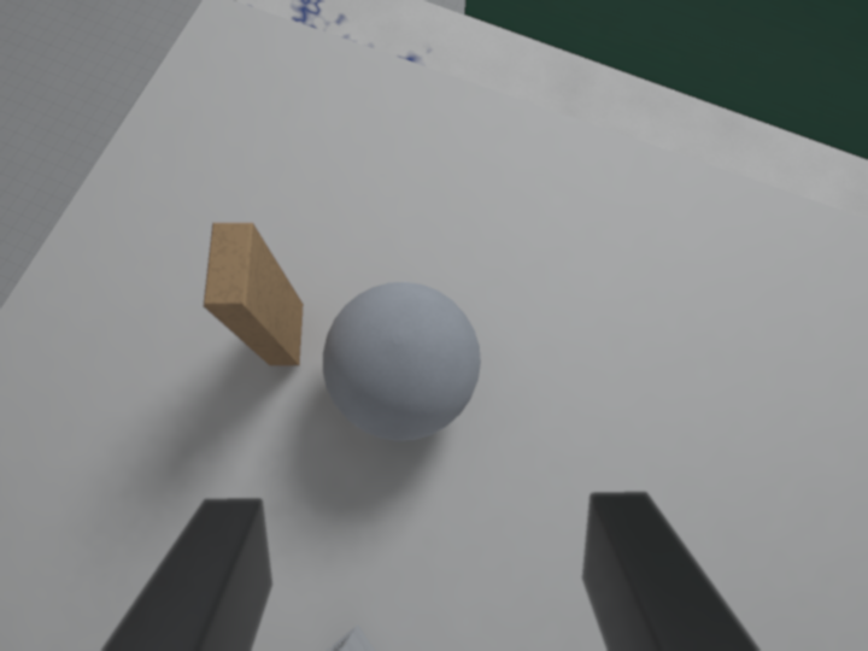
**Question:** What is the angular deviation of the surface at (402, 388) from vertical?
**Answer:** approx. 56 deg

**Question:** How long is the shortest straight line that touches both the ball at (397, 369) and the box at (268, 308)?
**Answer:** approx. 1.5 cm

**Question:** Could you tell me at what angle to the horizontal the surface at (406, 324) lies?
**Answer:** approx. 10 deg

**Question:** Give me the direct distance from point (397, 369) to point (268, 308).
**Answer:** approx. 4.8 cm

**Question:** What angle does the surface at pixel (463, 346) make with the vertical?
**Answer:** approx. 40 deg

